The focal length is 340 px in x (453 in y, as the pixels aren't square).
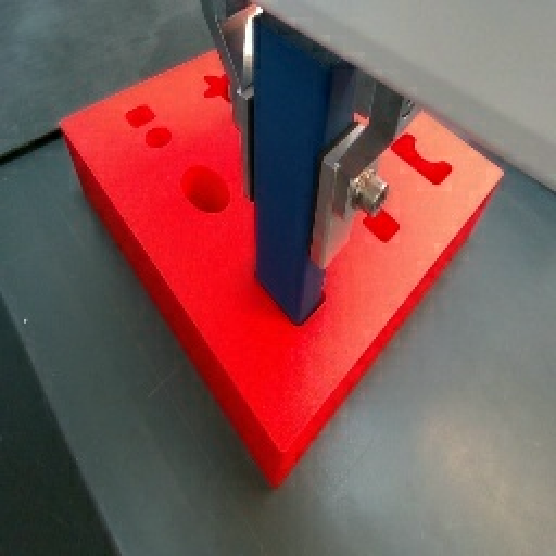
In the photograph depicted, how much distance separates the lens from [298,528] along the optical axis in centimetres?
17.3

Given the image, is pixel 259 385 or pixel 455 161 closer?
pixel 259 385

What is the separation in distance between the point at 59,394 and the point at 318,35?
0.20 meters

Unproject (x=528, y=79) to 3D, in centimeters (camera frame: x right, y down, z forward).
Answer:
(4.0, -2.4, 5.3)

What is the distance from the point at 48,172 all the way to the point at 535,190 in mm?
441

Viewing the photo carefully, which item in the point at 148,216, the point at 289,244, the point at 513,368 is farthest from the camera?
the point at 513,368

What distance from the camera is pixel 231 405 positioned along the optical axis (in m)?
0.18

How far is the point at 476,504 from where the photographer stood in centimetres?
18.4

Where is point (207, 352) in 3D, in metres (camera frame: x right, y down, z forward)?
(-0.033, 0.028, 0.175)

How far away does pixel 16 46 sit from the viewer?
0.921 ft

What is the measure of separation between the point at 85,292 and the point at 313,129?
0.19 m

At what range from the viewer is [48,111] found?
0.29 metres

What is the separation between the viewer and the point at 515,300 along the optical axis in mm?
255

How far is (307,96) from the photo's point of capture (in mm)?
98

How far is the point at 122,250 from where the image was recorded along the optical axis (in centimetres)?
24.6

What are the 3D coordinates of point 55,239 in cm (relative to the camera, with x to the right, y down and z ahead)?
(-16.0, -2.2, 24.9)

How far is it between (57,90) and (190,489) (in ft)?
0.93

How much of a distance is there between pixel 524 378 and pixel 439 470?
0.09 m

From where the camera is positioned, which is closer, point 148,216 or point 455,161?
point 148,216

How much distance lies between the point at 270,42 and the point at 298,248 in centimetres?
5.7

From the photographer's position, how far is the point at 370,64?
0.222 feet

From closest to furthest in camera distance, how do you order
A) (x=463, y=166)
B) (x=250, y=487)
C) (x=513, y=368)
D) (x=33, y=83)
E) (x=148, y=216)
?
(x=250, y=487)
(x=148, y=216)
(x=513, y=368)
(x=463, y=166)
(x=33, y=83)

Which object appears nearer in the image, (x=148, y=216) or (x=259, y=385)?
(x=259, y=385)
